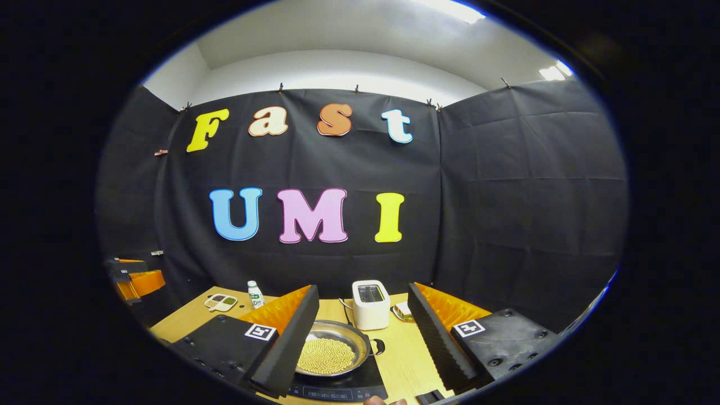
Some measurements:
For the white toaster @ 370,304 versus the spot at pixel 363,225, the deeper object is the spot at pixel 363,225.
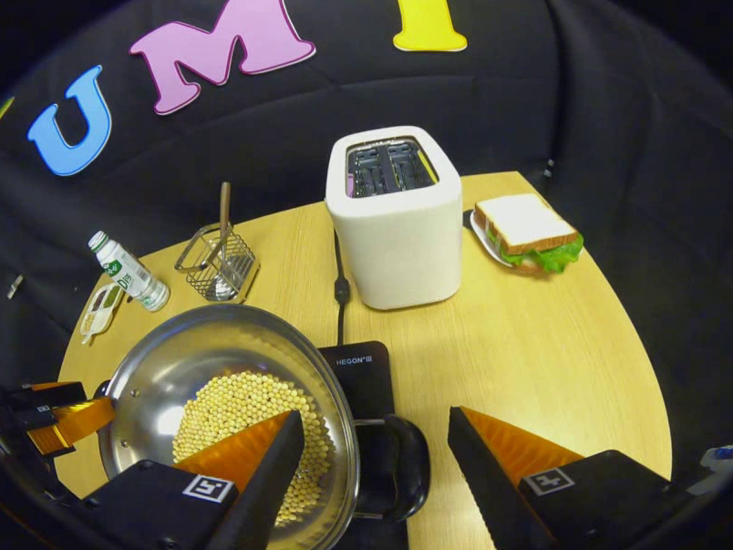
For the spot at pixel 153,177 versus the toaster @ 396,218, the deeper object is the spot at pixel 153,177.
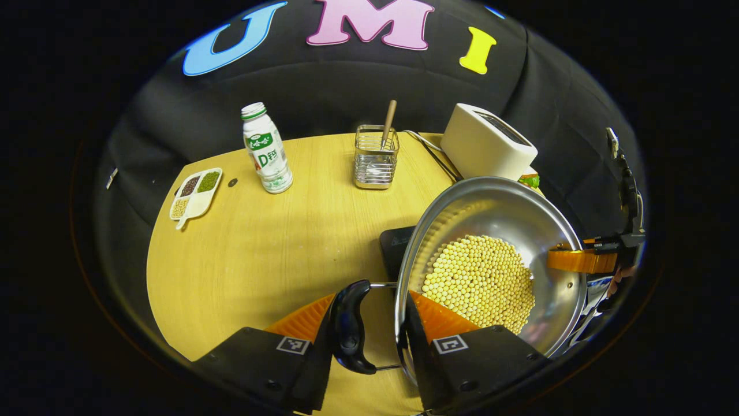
For the pot @ 491,254 versus the spot at pixel 333,333, the deeper object is the pot @ 491,254.
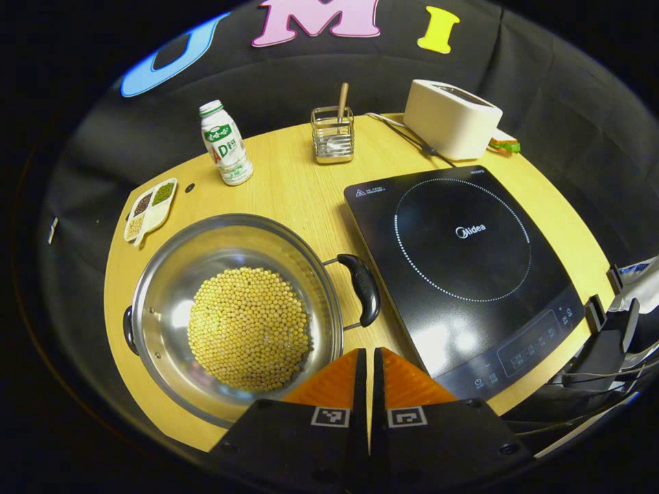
For the wooden table @ 291,185 versus the pot @ 233,316, the deeper object is the wooden table.
